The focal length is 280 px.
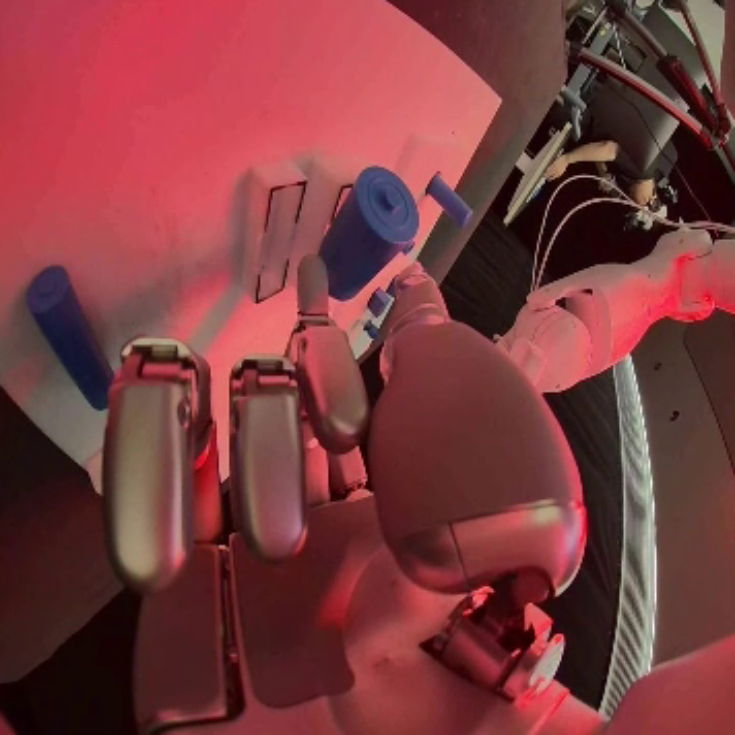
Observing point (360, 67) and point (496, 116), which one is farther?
point (496, 116)

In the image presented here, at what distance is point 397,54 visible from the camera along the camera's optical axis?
3.85 inches

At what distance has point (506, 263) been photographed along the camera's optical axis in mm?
1884

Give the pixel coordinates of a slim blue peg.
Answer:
[65, 335]

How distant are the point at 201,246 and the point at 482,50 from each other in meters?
0.22

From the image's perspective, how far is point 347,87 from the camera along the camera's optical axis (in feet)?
0.31

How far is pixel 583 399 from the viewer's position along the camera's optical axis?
66.59 inches

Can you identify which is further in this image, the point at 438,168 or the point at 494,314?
the point at 494,314

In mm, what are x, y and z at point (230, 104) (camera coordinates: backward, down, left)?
(-66, -66, 44)

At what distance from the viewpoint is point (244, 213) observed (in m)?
0.10

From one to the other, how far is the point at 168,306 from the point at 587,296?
0.41m

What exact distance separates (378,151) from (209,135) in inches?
4.05

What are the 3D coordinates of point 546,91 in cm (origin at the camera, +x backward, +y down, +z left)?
(-32.2, -37.5, -31.2)

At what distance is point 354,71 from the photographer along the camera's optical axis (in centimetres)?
9.0

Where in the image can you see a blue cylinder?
(366, 232)

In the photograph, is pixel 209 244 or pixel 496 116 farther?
pixel 496 116

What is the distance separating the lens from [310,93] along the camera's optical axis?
0.279ft

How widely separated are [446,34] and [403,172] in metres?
0.08

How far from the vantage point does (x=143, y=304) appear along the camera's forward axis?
0.09 metres
